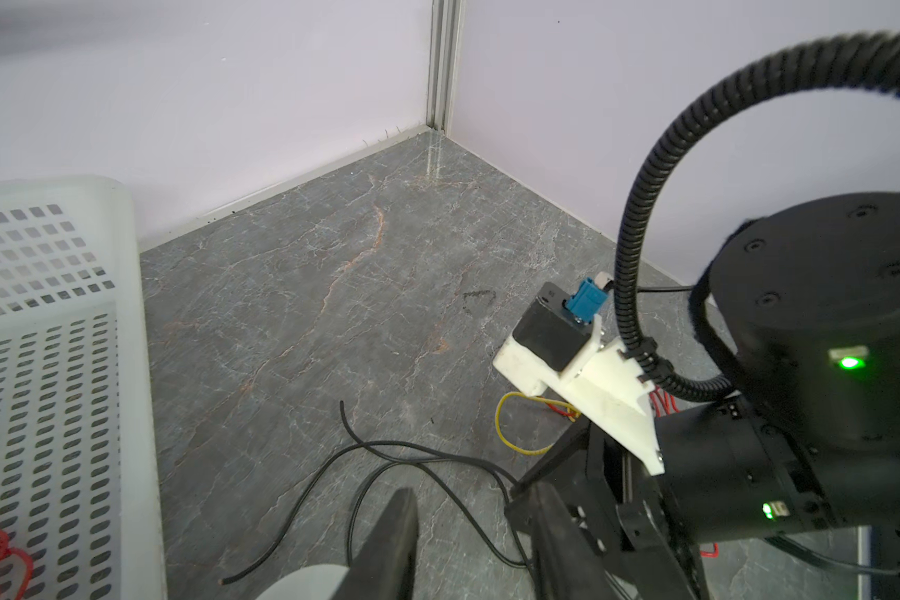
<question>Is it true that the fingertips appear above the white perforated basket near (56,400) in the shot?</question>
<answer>no</answer>
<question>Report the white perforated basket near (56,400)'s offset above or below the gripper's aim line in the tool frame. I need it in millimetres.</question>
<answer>96 millimeters down</answer>
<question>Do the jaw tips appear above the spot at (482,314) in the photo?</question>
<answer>no</answer>
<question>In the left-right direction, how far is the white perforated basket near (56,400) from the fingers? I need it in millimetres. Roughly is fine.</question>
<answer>321 millimeters left</answer>
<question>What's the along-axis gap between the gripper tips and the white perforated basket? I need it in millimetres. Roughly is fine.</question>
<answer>158 millimeters</answer>
